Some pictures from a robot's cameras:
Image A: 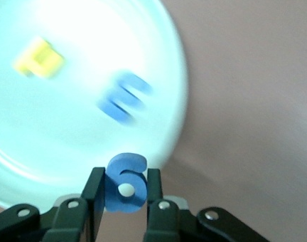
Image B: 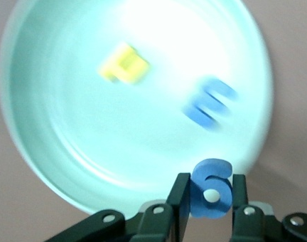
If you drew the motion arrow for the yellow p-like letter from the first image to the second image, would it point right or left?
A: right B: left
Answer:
A: right
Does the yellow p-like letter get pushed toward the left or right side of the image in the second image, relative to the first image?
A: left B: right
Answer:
B: right
